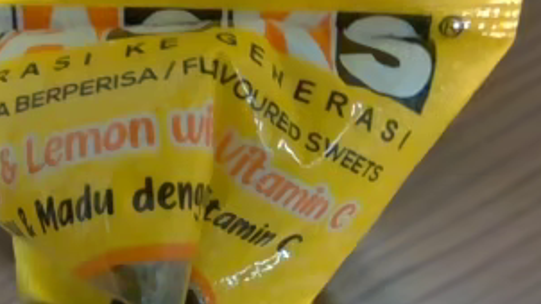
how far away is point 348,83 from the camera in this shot 4.1 inches
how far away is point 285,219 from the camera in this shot 4.0 inches
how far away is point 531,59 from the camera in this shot 5.0 inches
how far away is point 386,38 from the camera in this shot 4.2 inches
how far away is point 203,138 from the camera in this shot 3.5 inches
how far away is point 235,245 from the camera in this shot 3.9 inches
